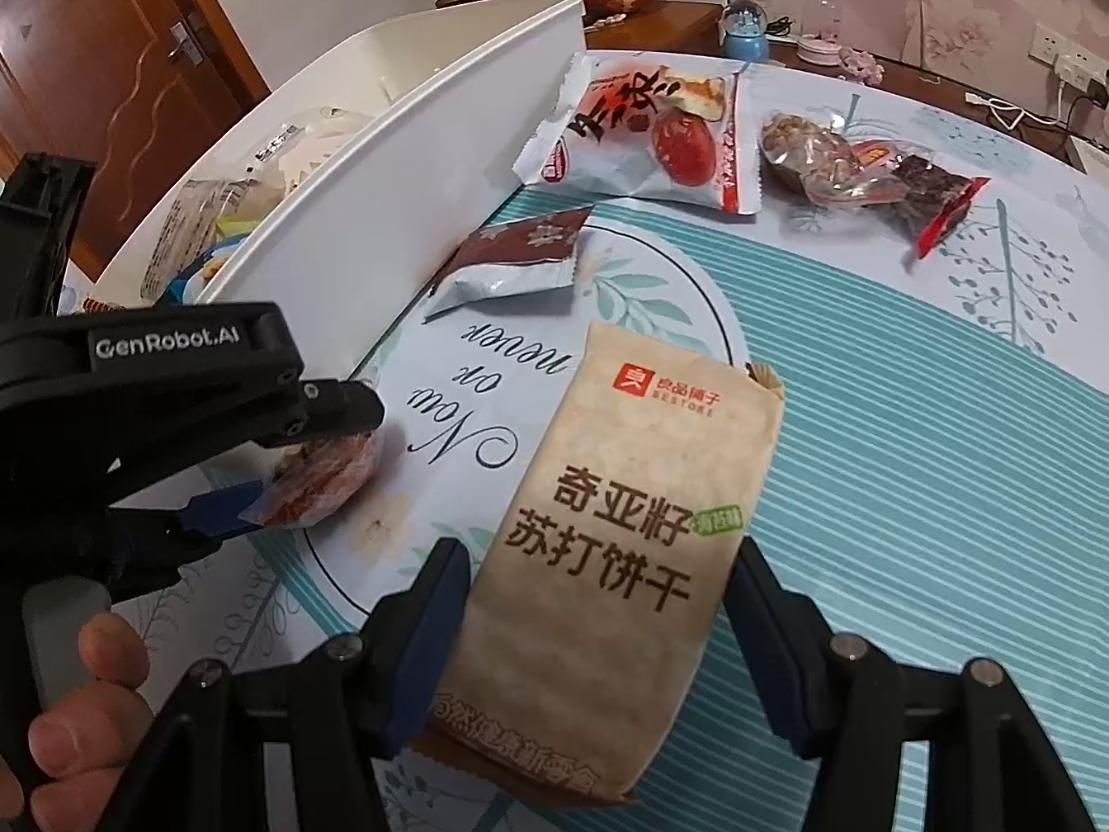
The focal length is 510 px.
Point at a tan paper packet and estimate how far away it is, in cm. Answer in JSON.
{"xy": [599, 588], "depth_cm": 10.6}
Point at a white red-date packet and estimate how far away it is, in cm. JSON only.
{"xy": [649, 126], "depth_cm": 20.5}
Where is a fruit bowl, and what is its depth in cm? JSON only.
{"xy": [626, 3], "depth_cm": 79.3}
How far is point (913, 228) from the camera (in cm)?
18.4
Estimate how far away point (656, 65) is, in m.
0.20
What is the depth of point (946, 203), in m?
0.17
